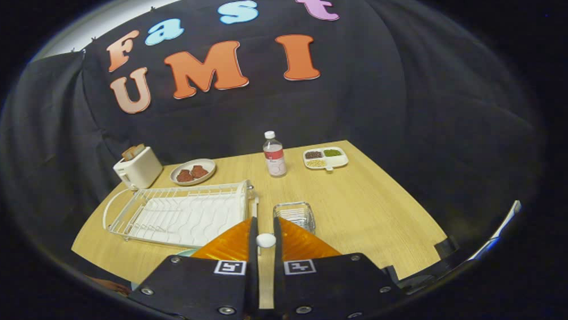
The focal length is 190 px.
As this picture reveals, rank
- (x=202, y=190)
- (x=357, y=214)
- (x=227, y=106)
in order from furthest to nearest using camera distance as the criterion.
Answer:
1. (x=227, y=106)
2. (x=202, y=190)
3. (x=357, y=214)

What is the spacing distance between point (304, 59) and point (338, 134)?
40.1cm

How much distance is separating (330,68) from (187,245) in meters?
0.856

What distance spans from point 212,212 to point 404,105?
0.985 m

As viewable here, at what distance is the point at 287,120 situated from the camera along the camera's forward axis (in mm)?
777

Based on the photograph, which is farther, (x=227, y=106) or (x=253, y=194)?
(x=227, y=106)

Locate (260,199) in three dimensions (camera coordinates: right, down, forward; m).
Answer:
(-0.063, 0.125, 0.500)

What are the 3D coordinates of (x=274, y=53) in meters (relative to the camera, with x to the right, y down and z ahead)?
(-0.025, -0.490, 0.634)

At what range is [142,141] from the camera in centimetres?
77.2

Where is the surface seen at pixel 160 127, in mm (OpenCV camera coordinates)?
(-592, -182, 744)

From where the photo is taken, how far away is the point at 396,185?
1.515 feet

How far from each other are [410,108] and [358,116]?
31.6 centimetres

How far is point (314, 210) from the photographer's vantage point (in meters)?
0.436

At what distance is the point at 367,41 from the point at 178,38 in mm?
851

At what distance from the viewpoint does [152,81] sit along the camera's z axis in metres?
0.621

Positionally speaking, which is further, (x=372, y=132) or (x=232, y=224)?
(x=372, y=132)

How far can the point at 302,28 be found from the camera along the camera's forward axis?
57.9cm

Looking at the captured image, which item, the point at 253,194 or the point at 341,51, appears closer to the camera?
the point at 253,194

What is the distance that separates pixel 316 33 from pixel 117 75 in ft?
3.246

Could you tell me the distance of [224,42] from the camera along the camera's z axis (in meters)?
0.580

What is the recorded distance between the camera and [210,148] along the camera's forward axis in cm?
82.2

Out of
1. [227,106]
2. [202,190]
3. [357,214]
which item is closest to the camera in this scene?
[357,214]

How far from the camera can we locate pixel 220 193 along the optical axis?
52.4 cm
